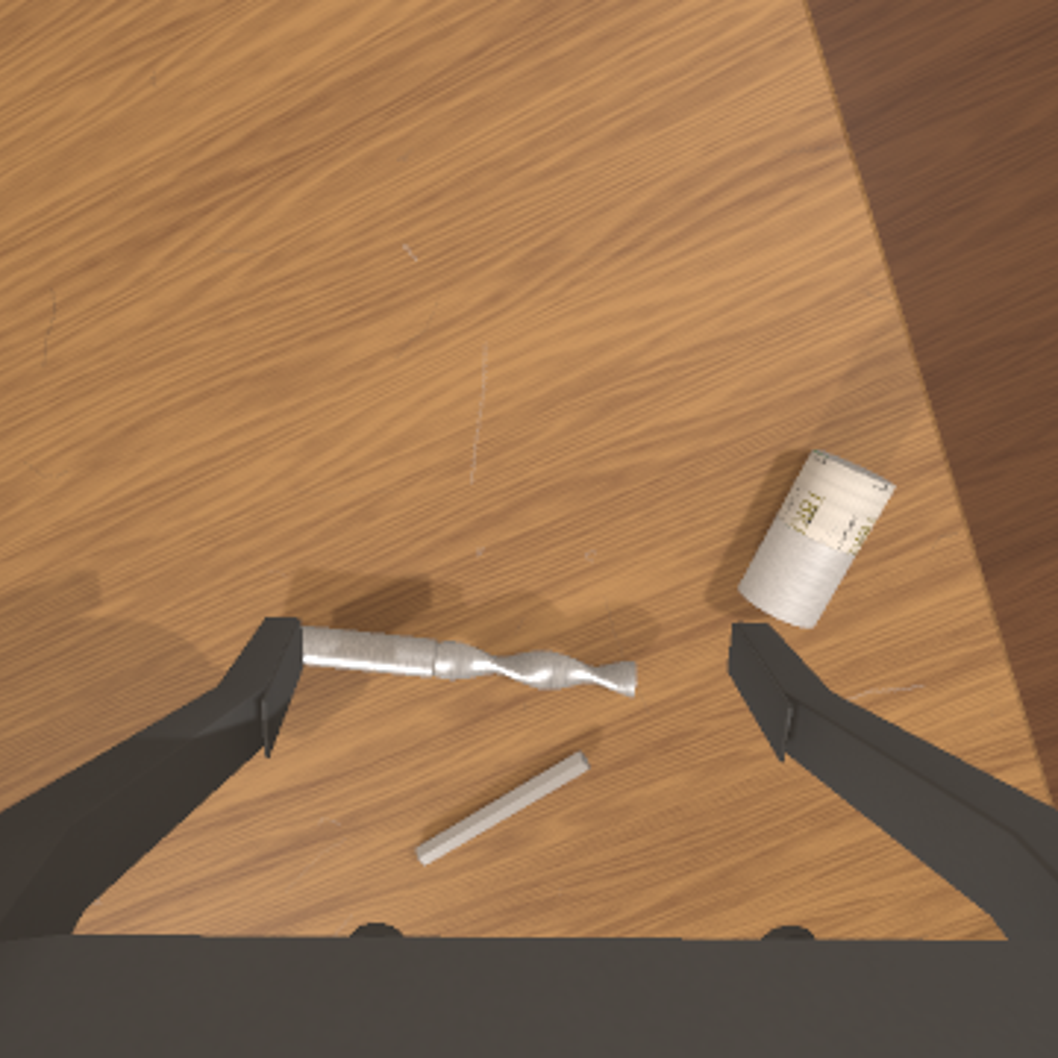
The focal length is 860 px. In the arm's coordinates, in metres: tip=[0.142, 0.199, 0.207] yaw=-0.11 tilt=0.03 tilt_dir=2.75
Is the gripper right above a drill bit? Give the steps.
Drill bit: pixel (454, 659)
Where the gripper would land: (507, 481)
Gap right in the picture ~ -0.016 m
Gap up in the picture ~ -0.060 m
Picture right, in the arm's axes = (cos(yaw), sin(yaw)) = (cos(-0.11), sin(-0.11)) = (0.994, -0.110)
Picture up, in the arm's axes = (-sin(yaw), cos(yaw)) = (0.110, 0.994)
Move = gap right * picture right + gap up * picture up = -0.016 * (0.994, -0.110) + (-0.060) * (0.110, 0.994) = (-0.023, -0.058) m
Target = tip + move = (0.142, 0.199) + (-0.023, -0.058) = (0.119, 0.141) m
Length of the move = sqrt((-0.023)**2 + (-0.058)**2) = 0.062 m
Lined up (within 0.02 m)? 0.062 >= 0.02, so no
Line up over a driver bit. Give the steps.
Driver bit: pixel (504, 806)
Where the gripper would land: (507, 481)
Gap right in the picture ~ 0.001 m
Gap up in the picture ~ -0.120 m
Picture right, in the arm's axes = (cos(yaw), sin(yaw)) = (cos(-0.11), sin(-0.11)) = (0.994, -0.110)
Picture up, in the arm's axes = (-sin(yaw), cos(yaw)) = (0.110, 0.994)
Move = gap right * picture right + gap up * picture up = 0.001 * (0.994, -0.110) + (-0.120) * (0.110, 0.994) = (-0.012, -0.119) m
Target = tip + move = (0.142, 0.199) + (-0.012, -0.119) = (0.130, 0.080) m
Length of the move = sqrt((-0.012)**2 + (-0.119)**2) = 0.120 m
Lined up to begin with (within 0.02 m)? 0.120 >= 0.02, so no
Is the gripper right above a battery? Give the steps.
Battery: pixel (815, 539)
Where the gripper would land: (507, 481)
Gap right in the picture ~ 0.092 m
Gap up in the picture ~ -0.009 m
Picture right, in the arm's axes = (cos(yaw), sin(yaw)) = (cos(-0.11), sin(-0.11)) = (0.994, -0.110)
Picture up, in the arm's axes = (-sin(yaw), cos(yaw)) = (0.110, 0.994)
Move = gap right * picture right + gap up * picture up = 0.092 * (0.994, -0.110) + (-0.009) * (0.110, 0.994) = (0.090, -0.019) m
Target = tip + move = (0.142, 0.199) + (0.090, -0.019) = (0.232, 0.180) m
Length of the move = sqrt(0.090**2 + (-0.019)**2) = 0.092 m
Lined up (within 0.02 m)? 0.092 >= 0.02, so no
